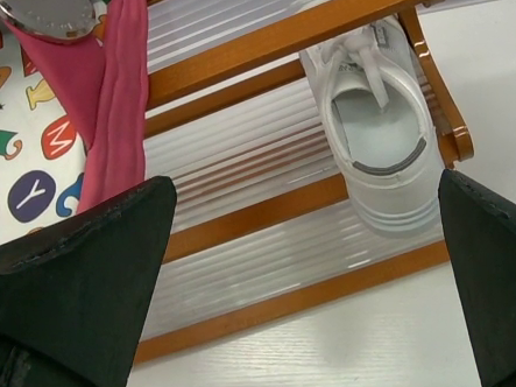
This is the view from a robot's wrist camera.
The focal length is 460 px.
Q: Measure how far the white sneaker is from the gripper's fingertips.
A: It's 16.2 cm.
